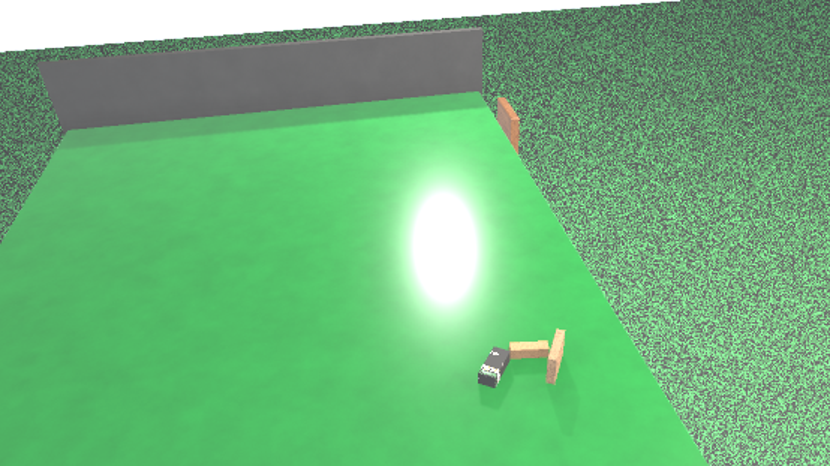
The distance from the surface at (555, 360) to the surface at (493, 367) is 3.6 inches.
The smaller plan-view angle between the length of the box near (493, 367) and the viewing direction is 29°.
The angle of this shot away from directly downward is 57°.
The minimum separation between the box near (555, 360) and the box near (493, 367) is 2.4 inches.
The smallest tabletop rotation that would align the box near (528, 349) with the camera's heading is 87°.
